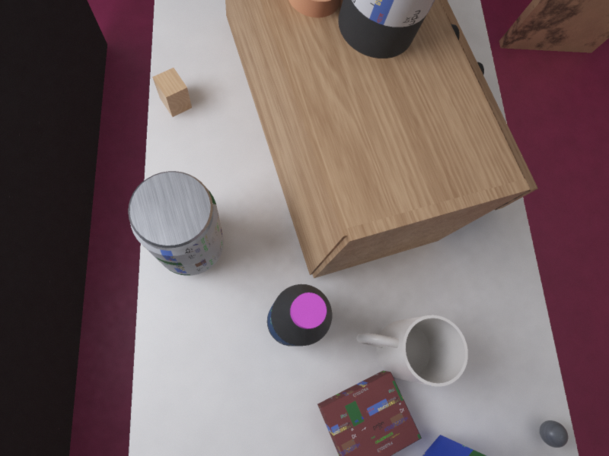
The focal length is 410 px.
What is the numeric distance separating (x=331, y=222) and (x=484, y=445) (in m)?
0.346

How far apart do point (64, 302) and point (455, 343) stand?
0.928 m

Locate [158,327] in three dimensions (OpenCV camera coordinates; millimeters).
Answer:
(-167, 115, 466)

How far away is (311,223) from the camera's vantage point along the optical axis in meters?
0.425

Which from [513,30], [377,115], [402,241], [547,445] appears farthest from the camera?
[513,30]

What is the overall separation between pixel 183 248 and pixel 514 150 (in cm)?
40.5

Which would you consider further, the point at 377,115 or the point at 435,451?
the point at 435,451

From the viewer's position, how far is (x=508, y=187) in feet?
1.192

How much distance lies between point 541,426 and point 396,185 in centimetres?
36.3

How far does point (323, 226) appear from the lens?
1.249ft

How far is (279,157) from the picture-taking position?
1.622ft

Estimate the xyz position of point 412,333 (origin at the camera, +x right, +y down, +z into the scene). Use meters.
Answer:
(0.133, 0.130, 0.500)

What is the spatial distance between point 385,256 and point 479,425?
8.97 inches

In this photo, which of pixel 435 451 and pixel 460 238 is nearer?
pixel 435 451

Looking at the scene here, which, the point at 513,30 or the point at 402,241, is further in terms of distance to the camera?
the point at 513,30

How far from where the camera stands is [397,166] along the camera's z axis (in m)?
0.355

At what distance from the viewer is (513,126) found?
1.460 meters

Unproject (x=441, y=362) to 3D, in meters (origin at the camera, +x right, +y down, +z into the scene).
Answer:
(0.155, 0.153, 0.460)

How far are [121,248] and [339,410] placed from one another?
3.019 feet

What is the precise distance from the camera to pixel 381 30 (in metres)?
0.351

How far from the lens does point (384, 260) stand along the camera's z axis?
526mm

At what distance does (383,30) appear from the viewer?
13.83 inches

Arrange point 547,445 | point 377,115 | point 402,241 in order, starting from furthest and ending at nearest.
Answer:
point 547,445, point 402,241, point 377,115
